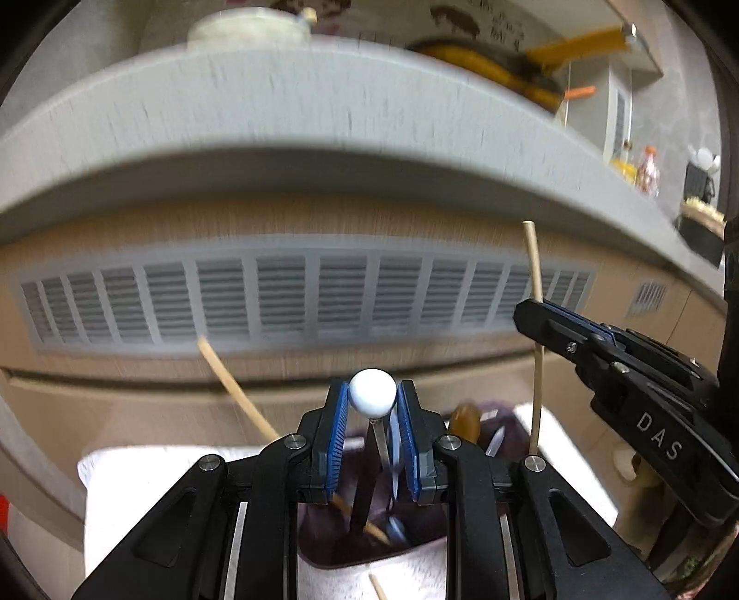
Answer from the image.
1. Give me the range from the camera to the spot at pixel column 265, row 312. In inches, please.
Roughly 6.7 inches
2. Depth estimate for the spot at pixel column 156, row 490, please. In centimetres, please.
Roughly 17.5 centimetres
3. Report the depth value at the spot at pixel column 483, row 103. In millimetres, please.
Roughly 113 millimetres
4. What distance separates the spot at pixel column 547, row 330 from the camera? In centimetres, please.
Roughly 11.8 centimetres
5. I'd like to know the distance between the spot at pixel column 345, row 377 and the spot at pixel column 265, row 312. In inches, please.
Roughly 3.4 inches
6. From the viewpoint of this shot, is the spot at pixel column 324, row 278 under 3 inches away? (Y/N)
N
